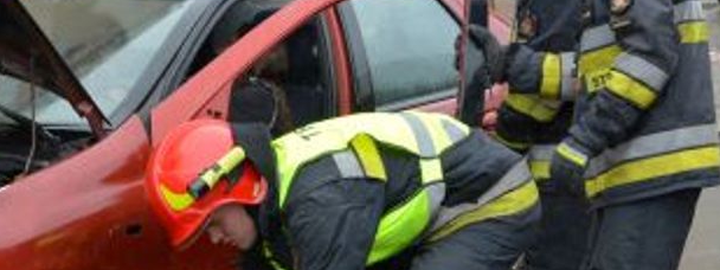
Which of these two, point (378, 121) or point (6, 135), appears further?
point (6, 135)

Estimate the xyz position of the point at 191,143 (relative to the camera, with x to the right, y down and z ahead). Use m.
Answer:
(-0.34, 0.02, 3.28)

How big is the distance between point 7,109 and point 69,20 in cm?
52

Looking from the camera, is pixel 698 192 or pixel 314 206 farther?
pixel 698 192

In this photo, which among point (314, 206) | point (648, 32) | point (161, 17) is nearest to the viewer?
point (314, 206)

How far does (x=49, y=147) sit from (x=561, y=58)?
60.8 inches

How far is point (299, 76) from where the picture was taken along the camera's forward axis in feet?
16.2

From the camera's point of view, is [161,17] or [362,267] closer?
[362,267]

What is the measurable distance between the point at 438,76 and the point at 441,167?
1.85 meters

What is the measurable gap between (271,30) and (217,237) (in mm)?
1490

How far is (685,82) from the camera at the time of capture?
426 cm

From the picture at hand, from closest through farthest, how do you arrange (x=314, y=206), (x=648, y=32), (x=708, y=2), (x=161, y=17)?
(x=314, y=206), (x=648, y=32), (x=161, y=17), (x=708, y=2)

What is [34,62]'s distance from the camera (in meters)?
4.47

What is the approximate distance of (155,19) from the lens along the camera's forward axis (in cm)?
492

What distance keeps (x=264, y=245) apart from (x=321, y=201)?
0.21m

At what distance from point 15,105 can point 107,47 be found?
1.13ft

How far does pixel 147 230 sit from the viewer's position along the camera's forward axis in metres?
4.30

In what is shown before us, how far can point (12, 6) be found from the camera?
418cm

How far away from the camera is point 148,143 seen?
4.41 m

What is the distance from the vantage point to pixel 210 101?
453 centimetres

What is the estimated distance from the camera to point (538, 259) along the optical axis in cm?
492

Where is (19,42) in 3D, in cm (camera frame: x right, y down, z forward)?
(-92, -25, 441)

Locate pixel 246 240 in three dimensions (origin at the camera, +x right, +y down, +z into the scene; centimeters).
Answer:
(-24, 22, 339)
